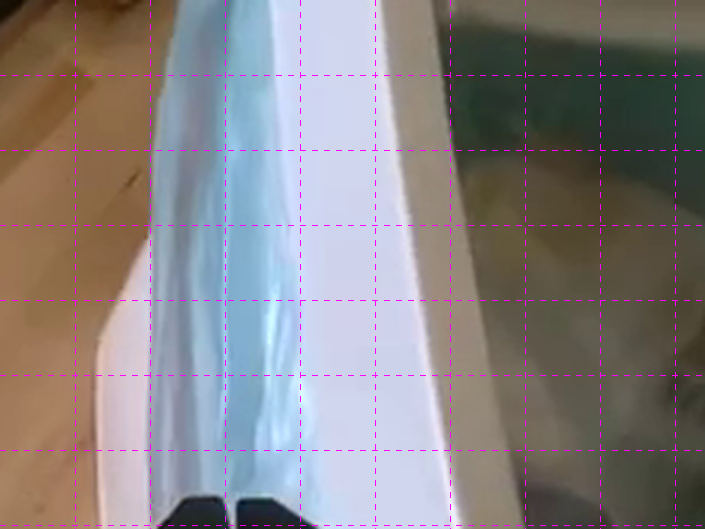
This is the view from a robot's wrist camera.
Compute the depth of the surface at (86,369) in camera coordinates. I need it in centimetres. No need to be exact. 44 centimeters
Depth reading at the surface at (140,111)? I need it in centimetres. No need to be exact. 50 centimeters
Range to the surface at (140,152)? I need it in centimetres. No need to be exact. 49 centimeters
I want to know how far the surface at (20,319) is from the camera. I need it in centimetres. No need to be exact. 44 centimeters
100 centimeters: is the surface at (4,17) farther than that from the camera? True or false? False
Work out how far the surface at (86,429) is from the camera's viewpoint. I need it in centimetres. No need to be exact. 43 centimeters
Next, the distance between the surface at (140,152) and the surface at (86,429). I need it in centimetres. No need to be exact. 14 centimeters
